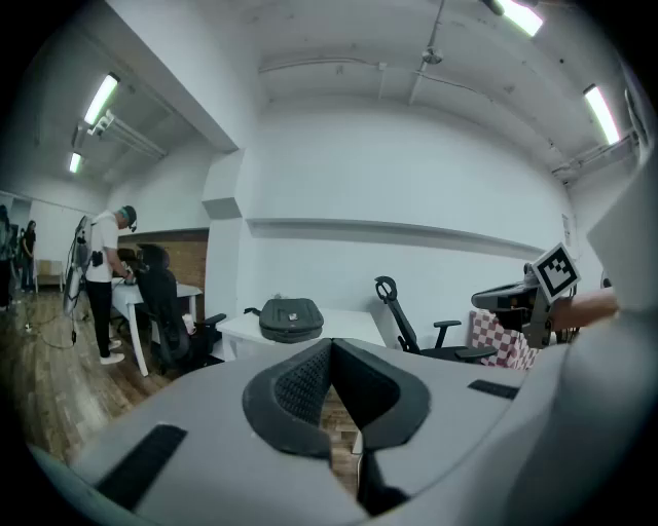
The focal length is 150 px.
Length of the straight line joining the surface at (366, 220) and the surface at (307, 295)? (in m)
0.83
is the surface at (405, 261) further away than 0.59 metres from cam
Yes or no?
Yes.
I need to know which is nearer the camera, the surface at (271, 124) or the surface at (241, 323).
surface at (241, 323)
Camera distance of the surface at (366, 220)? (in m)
1.22
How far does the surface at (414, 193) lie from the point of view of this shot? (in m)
1.19
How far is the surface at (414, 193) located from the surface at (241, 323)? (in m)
1.59
